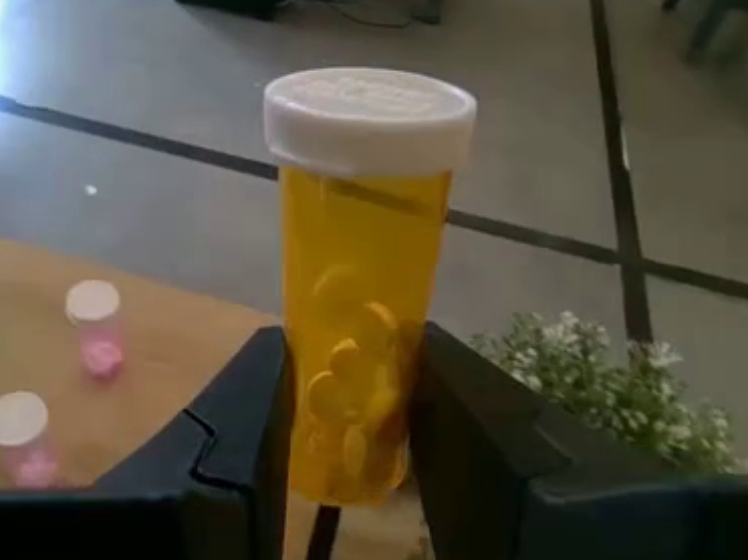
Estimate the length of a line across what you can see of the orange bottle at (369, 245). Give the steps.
Actual size ≈ 6.4 cm
Edge pixels: (369, 67), (369, 502)
Size in the image = 502 - 67 = 435 px
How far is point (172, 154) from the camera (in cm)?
214.8
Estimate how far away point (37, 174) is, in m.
2.013
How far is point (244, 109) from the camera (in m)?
2.359
